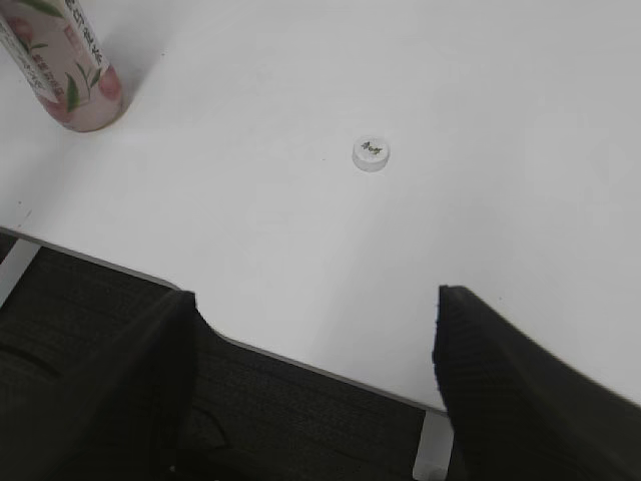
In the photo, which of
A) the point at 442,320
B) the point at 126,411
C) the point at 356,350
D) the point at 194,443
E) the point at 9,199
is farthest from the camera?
the point at 194,443

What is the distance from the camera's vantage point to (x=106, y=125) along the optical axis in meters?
0.424

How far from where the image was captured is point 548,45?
0.477m

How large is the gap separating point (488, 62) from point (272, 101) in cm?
20.7

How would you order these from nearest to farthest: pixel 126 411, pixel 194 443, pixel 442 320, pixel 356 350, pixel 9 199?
pixel 126 411
pixel 442 320
pixel 356 350
pixel 9 199
pixel 194 443

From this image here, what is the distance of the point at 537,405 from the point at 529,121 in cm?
40.8

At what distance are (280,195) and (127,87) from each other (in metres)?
0.181

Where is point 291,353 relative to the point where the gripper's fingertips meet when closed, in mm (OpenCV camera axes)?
(-20, 64, 216)

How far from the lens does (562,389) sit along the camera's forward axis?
7.6 centimetres

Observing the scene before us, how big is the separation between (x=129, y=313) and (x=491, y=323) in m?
1.235

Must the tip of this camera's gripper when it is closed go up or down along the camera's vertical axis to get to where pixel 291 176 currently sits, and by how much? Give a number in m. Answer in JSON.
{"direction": "up", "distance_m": 0.063}

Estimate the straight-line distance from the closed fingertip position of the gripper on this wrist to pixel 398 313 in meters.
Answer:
0.240

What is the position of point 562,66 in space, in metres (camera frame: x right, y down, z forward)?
(0.225, -0.146, 0.465)

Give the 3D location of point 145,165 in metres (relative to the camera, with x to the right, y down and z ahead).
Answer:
(-0.146, -0.046, 0.407)

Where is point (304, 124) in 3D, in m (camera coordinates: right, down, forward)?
(-0.016, -0.085, 0.430)

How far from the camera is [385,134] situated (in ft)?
1.396

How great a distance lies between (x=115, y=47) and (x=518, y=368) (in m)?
0.488

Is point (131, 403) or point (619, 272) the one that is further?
point (619, 272)

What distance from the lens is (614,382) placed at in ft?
1.086

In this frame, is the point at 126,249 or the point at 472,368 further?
the point at 126,249

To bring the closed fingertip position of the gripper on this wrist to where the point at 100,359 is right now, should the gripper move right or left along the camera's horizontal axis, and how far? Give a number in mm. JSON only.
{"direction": "left", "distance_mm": 37}

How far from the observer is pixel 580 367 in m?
0.336

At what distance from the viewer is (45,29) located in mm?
332

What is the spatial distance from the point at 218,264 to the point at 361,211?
0.117 m

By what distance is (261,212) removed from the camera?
0.388 metres

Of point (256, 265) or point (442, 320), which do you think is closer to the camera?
point (442, 320)

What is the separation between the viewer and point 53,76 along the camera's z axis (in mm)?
365
